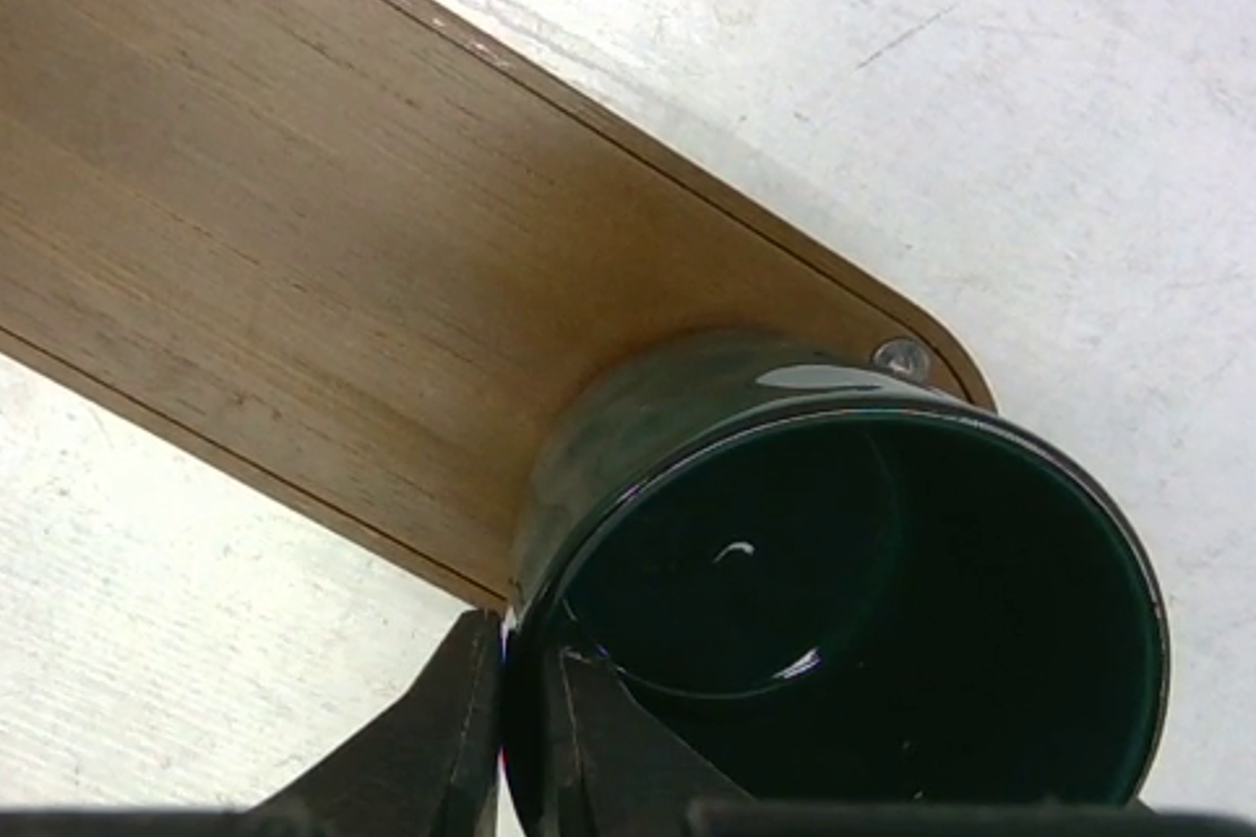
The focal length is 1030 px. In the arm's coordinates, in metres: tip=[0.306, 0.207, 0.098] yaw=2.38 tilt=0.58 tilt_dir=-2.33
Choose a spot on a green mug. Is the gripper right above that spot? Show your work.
Green mug: pixel (866, 593)
Where the gripper would land: (523, 505)
Error right in the image: about 0.072 m
Error up in the image: about -0.017 m
Image right, in the arm's axes = (cos(yaw), sin(yaw)) = (cos(2.38), sin(2.38)) = (-0.724, 0.690)
Image up, in the arm's axes = (-sin(yaw), cos(yaw)) = (-0.690, -0.724)
Move = error right * image right + error up * image up = 0.072 * (-0.724, 0.690) + (-0.017) * (-0.690, -0.724) = (-0.040, 0.062) m
Goal = tip + move = (0.306, 0.207) + (-0.040, 0.062) = (0.266, 0.269) m
Length of the move = sqrt((-0.040)^2 + 0.062^2) = 0.074 m
Lined up (within 0.02 m)? 0.074 >= 0.02, so no
